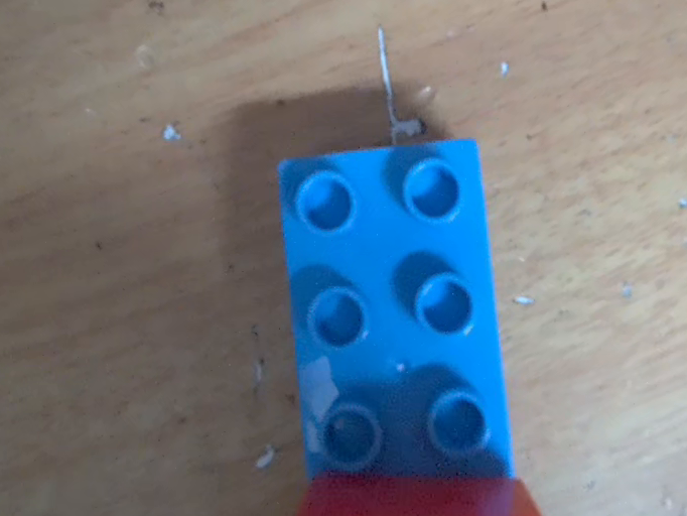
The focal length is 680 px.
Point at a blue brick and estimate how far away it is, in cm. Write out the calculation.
Location: (390, 262)
Edges: (294, 328), (496, 307)
Size in pixels = √((496 − 294)² + (328 − 307)²) = 203 px
Actual size ≈ 2.8 cm
Depth = focal length × actual size / size in pixels = 680 × 2.8 / 203 = 9.4 cm
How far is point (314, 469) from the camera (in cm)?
9.4
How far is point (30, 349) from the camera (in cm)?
11.9
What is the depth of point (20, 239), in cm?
12.0
